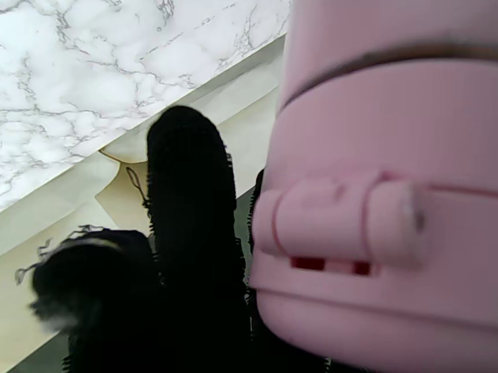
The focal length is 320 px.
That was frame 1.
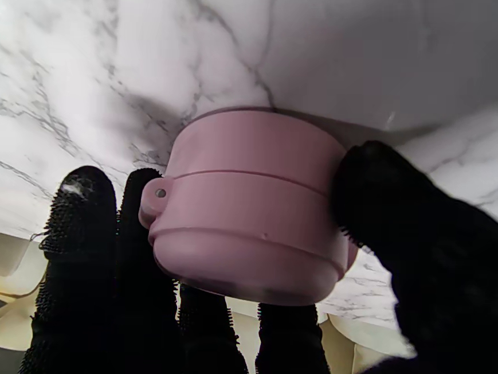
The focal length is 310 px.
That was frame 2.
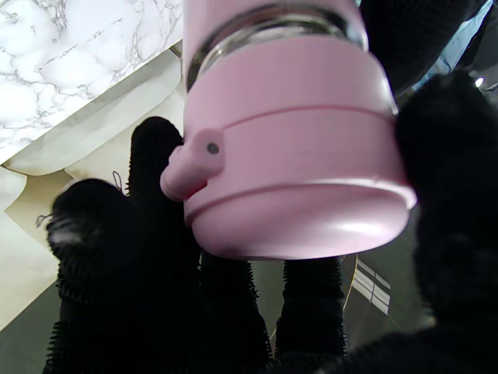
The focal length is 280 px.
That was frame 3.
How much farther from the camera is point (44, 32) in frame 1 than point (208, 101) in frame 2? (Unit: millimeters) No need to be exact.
138 millimeters
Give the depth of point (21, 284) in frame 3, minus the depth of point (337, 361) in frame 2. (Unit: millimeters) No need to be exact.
-96 millimeters
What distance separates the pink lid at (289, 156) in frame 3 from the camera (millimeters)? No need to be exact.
about 71 millimeters
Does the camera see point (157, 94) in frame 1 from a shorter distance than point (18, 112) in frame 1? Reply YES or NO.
NO
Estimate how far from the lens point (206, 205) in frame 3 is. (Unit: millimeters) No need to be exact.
about 77 millimeters
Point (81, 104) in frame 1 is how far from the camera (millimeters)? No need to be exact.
about 330 millimeters
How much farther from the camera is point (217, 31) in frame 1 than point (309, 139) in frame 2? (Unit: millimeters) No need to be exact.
291 millimeters
